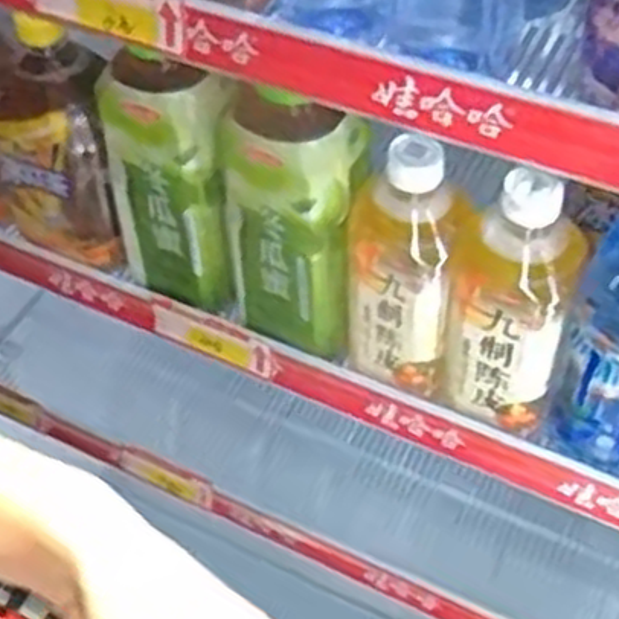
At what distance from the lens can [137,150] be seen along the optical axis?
0.623 m

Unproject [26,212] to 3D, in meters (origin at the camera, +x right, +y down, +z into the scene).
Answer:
(-0.200, -0.069, 0.725)

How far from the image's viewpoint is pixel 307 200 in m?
0.585

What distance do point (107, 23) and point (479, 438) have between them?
13.18 inches

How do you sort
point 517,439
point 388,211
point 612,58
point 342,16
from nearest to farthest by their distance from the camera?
point 612,58 → point 342,16 → point 388,211 → point 517,439

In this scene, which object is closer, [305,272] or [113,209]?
[305,272]

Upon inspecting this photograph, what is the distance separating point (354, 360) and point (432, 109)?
0.238m

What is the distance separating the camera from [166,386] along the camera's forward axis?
1.063 meters

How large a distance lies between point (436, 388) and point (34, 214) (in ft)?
0.995

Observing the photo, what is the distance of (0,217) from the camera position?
757 mm

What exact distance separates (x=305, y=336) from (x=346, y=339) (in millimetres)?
30

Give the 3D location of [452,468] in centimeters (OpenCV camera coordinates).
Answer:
(12.5, 13.8, 92.7)

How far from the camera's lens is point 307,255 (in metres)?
0.621

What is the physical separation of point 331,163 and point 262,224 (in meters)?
0.070

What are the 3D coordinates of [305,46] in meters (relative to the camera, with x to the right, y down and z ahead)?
(-0.002, -0.125, 0.485)

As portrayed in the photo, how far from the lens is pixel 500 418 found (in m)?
0.643

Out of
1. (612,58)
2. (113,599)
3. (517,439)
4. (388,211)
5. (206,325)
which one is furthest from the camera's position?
(206,325)

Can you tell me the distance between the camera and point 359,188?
0.577 meters

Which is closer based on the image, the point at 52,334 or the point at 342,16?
the point at 342,16

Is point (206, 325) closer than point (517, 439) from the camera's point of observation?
No

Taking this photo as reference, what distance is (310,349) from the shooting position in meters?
0.688

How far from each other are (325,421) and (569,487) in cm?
34.2

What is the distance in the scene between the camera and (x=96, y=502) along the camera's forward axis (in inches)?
14.55
